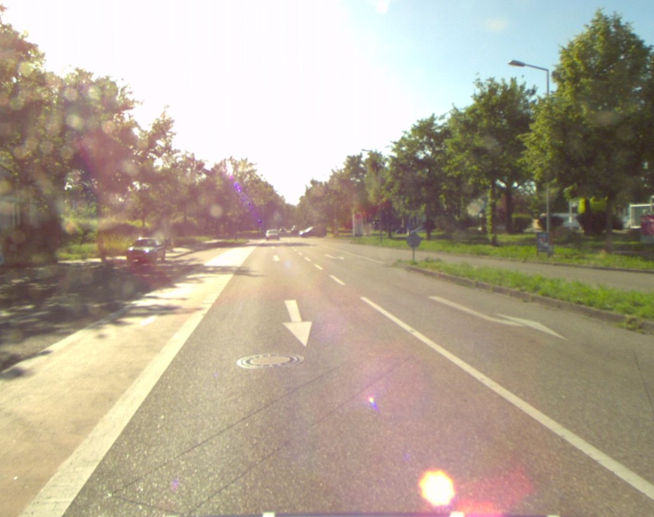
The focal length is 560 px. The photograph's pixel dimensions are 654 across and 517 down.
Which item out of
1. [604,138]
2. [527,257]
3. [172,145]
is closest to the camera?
[604,138]

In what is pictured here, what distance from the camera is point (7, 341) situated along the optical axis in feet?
29.6

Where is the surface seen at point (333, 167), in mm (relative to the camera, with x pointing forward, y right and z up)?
(69260, 279, 11408)

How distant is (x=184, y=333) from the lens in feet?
30.6

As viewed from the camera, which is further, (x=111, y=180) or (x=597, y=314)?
(x=111, y=180)

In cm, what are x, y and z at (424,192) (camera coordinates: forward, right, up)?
(4178, 683, 490)

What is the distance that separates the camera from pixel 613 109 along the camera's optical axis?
2192cm

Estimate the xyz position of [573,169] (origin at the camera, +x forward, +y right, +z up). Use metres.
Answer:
(22.39, 9.24, 3.47)

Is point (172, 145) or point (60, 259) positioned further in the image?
point (172, 145)

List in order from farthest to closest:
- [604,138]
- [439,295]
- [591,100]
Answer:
[604,138]
[591,100]
[439,295]

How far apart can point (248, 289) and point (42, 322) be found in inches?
242

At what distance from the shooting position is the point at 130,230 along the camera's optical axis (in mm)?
52454

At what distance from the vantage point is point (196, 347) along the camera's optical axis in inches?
322

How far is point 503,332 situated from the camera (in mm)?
8969

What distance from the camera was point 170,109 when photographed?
3658 centimetres

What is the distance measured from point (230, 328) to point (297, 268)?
1297cm

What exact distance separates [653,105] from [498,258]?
9177 millimetres

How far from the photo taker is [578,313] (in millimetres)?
10228

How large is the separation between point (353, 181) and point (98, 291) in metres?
54.5

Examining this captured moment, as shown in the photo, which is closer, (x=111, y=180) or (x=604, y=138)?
(x=604, y=138)

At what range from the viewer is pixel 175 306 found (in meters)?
12.7

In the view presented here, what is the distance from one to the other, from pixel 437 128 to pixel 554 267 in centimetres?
2419

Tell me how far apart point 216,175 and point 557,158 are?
5725 centimetres
